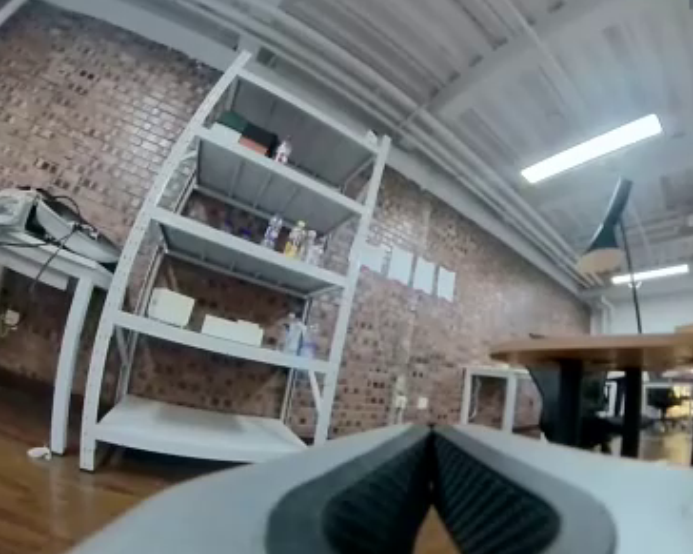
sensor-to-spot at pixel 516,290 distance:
2.86 m.
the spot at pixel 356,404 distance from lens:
1.84 m.
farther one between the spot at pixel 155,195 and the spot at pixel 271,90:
The spot at pixel 271,90.
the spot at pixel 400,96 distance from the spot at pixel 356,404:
2.16 m.
